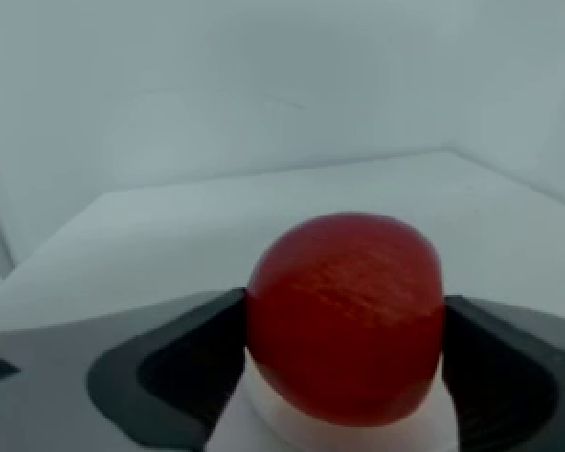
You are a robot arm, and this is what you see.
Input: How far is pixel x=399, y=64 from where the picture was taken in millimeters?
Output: The distance between the lens and pixel x=399, y=64 is 421 mm.
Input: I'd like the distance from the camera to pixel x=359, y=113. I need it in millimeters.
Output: Judging by eye, pixel x=359, y=113 is 473 mm from the camera.
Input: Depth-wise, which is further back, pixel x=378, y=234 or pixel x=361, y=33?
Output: Looking at pixel x=378, y=234 and pixel x=361, y=33, the one further back is pixel x=361, y=33.
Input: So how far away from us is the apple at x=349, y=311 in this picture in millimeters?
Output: The apple at x=349, y=311 appears at a camera distance of 73 mm.
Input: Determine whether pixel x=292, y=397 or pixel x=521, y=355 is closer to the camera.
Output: Measured from the camera, the closer of pixel x=292, y=397 and pixel x=521, y=355 is pixel x=521, y=355.
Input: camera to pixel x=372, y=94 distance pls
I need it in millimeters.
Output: The distance between the lens and pixel x=372, y=94 is 454 mm.
